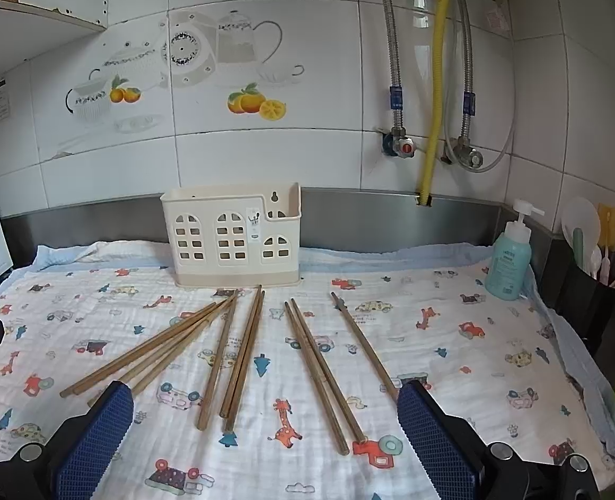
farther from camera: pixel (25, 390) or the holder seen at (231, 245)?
holder seen at (231, 245)
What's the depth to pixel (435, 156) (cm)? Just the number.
55.6
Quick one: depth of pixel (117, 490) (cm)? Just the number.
17.2
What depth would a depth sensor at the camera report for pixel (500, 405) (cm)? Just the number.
27.2
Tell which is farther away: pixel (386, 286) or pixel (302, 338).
pixel (386, 286)
